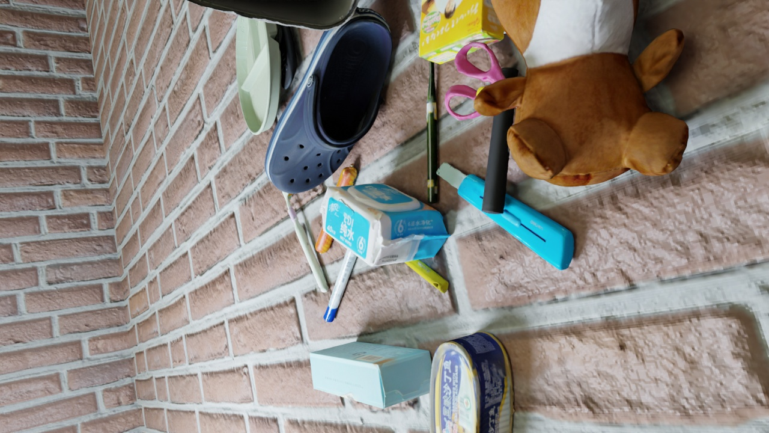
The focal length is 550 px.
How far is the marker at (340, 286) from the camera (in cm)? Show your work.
Opposite edges: (353, 252), (326, 322)
True span parallel to the image plane: about 10.5 cm
Span in the image = sqrt((353 - 326)^2 + (322 - 252)^2) = 75 px
Depth = focal length * true span / span in the image = 550 * 10.5 / 75 = 77.0 cm
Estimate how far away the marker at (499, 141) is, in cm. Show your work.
Opposite edges: (509, 68), (492, 213)
True span parallel to the image plane: about 13.3 cm
Span in the image = sqrt((509 - 492)^2 + (213 - 68)^2) = 146 px
Depth = focal length * true span / span in the image = 550 * 13.3 / 146 = 50.1 cm
